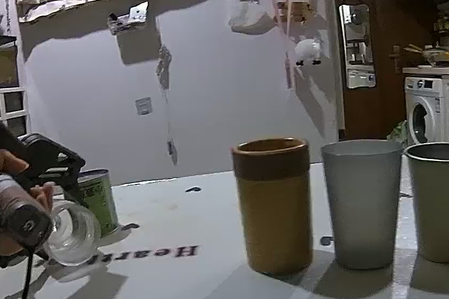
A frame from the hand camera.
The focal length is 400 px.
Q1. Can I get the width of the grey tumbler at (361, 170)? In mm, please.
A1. Roughly 61mm.

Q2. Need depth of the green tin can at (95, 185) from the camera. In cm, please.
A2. It's 47.9cm away.

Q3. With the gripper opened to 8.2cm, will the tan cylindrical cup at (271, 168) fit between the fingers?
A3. yes

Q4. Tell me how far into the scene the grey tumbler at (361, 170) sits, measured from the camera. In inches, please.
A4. 12.7in, roughly.

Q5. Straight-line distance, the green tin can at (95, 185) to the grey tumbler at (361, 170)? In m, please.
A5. The distance is about 0.341m.

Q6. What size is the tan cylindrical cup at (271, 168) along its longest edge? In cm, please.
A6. I'd guess 13.0cm.

